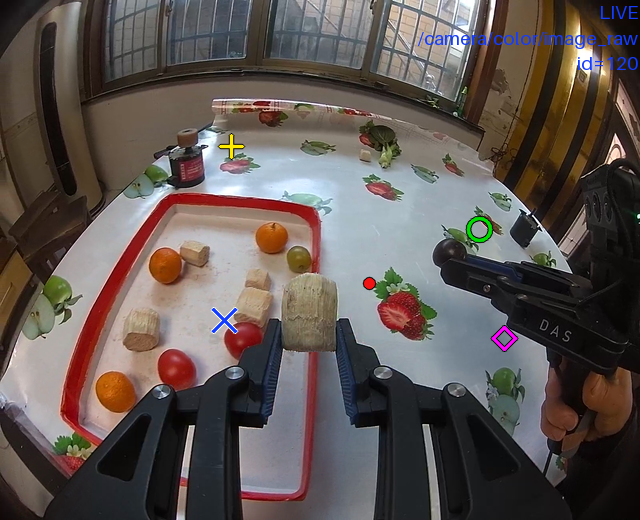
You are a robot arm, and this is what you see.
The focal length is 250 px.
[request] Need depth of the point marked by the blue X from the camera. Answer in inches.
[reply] 8.3 in
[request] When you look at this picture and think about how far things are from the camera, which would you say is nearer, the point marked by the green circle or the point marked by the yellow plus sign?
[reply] the point marked by the green circle
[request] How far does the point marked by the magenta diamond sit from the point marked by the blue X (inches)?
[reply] 13.2 in
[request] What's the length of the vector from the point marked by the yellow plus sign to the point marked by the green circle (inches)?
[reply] 21.4 in
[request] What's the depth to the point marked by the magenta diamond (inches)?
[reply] 9.1 in
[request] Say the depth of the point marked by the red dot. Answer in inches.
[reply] 10.5 in
